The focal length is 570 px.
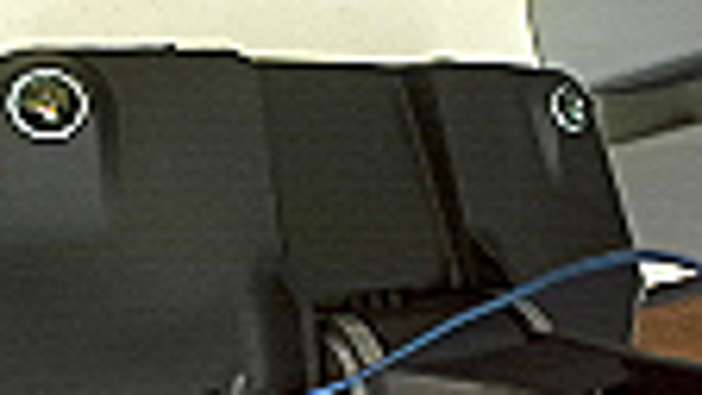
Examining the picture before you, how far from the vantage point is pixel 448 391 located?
1.115 feet

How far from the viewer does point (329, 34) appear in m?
0.870

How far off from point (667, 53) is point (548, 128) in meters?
0.300

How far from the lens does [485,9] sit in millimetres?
1000

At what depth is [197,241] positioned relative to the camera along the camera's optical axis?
1.462 feet

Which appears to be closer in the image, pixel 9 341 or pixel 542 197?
pixel 9 341

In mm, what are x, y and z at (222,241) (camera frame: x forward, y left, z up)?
(452, 103, -35)

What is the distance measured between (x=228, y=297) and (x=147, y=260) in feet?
0.224

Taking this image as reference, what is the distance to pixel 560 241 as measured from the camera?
0.616 metres

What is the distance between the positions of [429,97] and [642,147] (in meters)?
0.468

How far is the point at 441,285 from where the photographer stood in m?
0.561

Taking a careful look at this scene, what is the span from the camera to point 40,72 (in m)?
0.417

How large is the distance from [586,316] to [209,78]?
17.73 inches

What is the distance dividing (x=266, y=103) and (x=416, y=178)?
17.2 cm

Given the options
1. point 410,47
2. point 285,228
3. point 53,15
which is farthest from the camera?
point 410,47

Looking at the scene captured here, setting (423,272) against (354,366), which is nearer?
(354,366)

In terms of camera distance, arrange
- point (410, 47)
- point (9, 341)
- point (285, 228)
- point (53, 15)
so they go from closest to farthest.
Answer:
point (9, 341) < point (285, 228) < point (53, 15) < point (410, 47)

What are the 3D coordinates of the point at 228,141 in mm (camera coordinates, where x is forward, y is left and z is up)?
(473, 103, 48)

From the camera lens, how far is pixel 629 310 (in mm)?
642

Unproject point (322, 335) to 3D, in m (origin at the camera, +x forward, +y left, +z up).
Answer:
(0.418, 0.021, -0.099)

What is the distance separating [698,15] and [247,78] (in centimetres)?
62.1

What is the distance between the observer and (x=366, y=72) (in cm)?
60.7

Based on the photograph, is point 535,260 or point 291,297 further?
point 535,260
